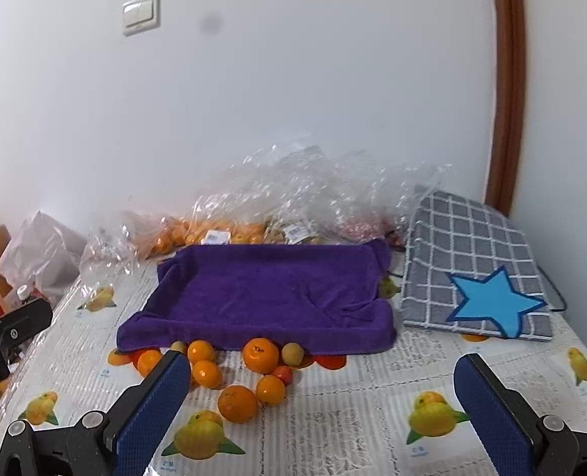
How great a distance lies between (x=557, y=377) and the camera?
0.862 ft

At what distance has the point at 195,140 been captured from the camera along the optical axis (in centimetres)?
63.7

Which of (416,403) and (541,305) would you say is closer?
(416,403)

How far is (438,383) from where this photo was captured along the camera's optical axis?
303mm

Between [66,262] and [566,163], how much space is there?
3.693 ft

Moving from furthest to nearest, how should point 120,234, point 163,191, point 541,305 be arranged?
point 163,191, point 120,234, point 541,305

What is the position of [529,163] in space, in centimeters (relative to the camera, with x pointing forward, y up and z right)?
(54.6, 18.3, 52.3)

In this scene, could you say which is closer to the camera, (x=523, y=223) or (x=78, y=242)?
(x=523, y=223)

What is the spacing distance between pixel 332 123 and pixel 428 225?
0.291 meters

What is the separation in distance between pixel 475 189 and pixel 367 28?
46.6 cm

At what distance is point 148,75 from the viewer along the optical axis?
567mm

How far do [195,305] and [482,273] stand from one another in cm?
45.9

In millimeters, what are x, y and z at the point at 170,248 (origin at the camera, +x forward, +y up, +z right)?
(622, -18, -259)

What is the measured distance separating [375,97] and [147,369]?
0.637 m

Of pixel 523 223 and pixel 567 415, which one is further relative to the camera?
pixel 523 223

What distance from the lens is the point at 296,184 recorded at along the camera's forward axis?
24.60 inches

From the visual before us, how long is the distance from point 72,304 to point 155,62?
1.696ft

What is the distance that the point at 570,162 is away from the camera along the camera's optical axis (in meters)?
0.412

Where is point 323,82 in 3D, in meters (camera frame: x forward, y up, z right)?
(0.591, 0.323, 0.056)

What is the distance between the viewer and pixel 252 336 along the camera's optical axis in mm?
365

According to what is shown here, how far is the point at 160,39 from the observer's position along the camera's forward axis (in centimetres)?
53.1

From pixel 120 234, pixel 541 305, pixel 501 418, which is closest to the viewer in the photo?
pixel 501 418

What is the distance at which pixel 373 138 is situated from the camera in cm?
64.2
